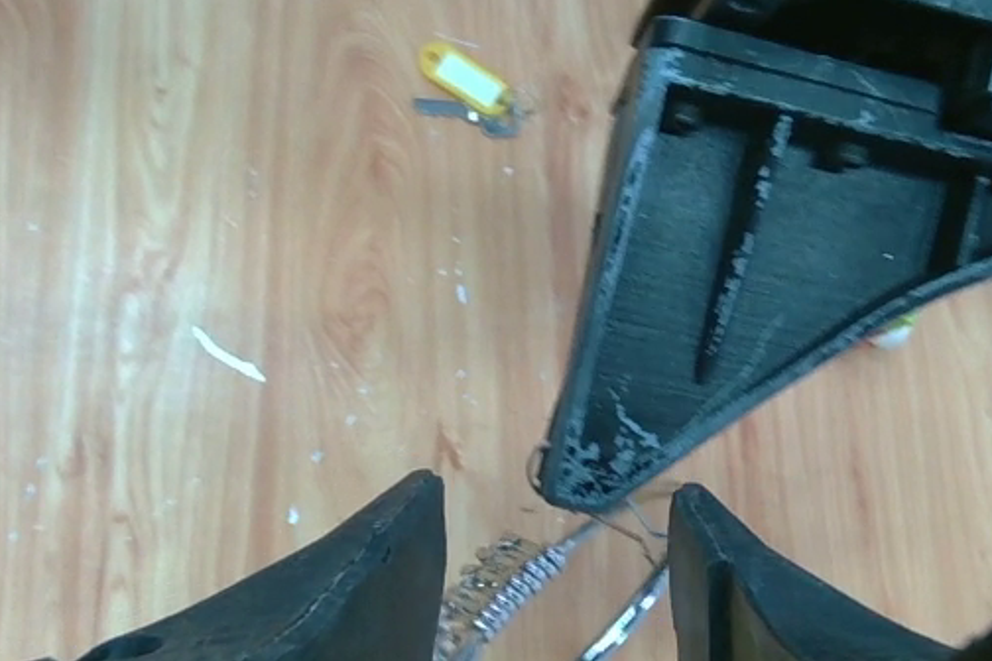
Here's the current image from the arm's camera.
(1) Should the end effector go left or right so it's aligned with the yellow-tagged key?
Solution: left
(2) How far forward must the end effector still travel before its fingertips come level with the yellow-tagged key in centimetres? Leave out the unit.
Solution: 30
